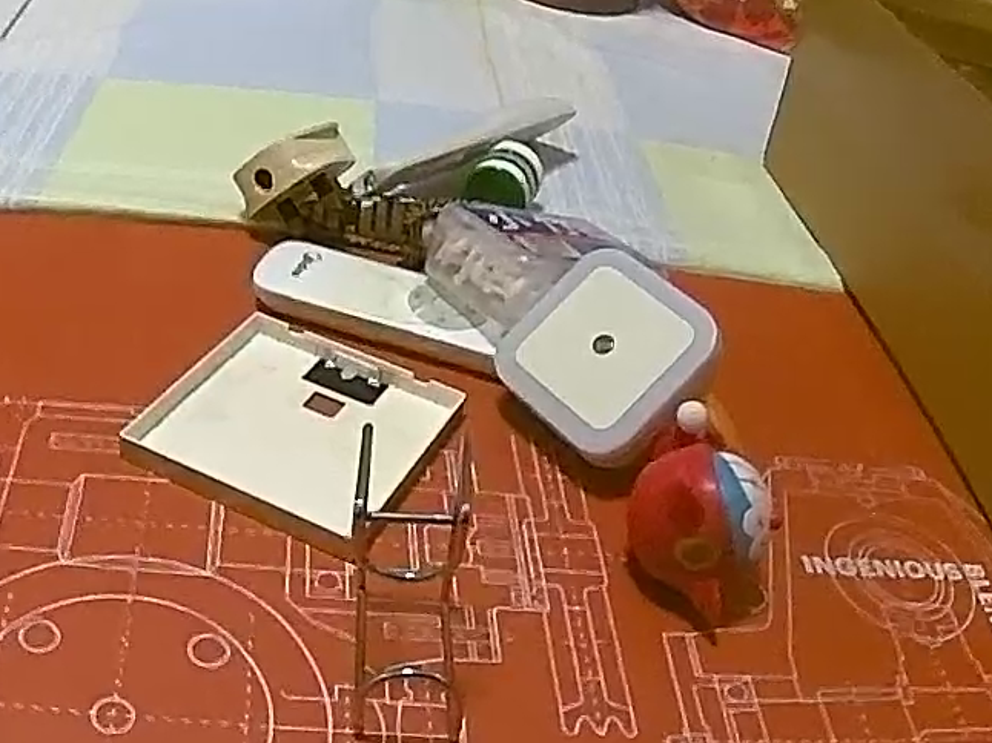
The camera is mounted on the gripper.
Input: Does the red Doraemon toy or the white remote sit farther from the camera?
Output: The white remote is deeper.
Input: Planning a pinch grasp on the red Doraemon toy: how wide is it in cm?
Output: Looks like 4.6 centimetres.
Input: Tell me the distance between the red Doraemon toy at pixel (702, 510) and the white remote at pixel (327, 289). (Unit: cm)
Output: Approximately 17.7 centimetres.
